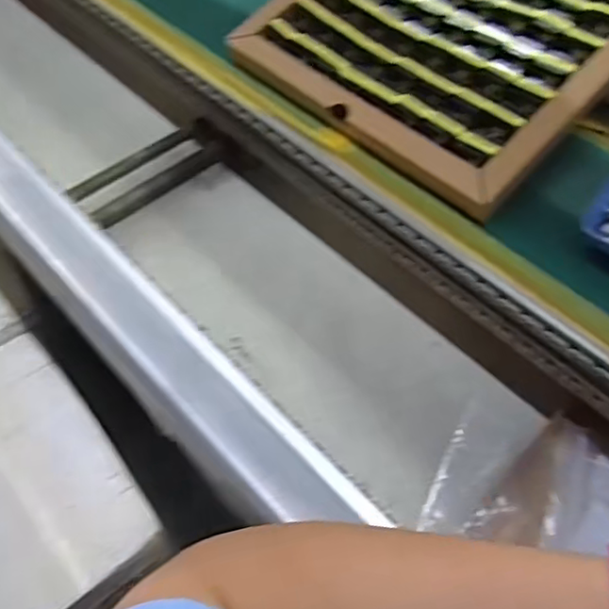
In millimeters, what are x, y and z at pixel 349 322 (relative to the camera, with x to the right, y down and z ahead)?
(39, 15, 523)

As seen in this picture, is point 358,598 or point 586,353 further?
point 586,353

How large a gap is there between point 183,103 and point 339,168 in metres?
0.219

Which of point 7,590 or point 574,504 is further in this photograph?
point 7,590

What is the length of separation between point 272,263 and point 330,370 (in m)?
0.127

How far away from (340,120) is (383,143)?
0.040 m

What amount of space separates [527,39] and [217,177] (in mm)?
329

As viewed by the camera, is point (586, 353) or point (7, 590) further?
point (7, 590)

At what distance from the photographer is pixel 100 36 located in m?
0.690

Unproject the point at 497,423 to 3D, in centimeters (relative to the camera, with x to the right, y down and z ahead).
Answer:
(14.6, 8.9, 46.4)

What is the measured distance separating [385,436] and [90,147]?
0.463 meters

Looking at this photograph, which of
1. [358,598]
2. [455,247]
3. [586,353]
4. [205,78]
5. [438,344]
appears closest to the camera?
[358,598]

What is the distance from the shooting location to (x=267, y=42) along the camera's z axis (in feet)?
1.733

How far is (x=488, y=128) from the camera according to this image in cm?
44.9

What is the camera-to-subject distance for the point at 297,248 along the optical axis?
57.8 centimetres

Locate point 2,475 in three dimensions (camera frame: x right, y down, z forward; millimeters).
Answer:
(-280, 158, 613)

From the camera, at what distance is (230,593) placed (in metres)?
0.263

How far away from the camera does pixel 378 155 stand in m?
0.477

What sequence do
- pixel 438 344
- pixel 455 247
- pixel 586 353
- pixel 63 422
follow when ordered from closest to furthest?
pixel 586 353
pixel 455 247
pixel 438 344
pixel 63 422

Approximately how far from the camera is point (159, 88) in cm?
64.6

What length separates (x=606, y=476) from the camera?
1.441 feet

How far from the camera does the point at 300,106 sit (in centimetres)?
51.5

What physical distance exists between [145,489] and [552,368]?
39.1 cm
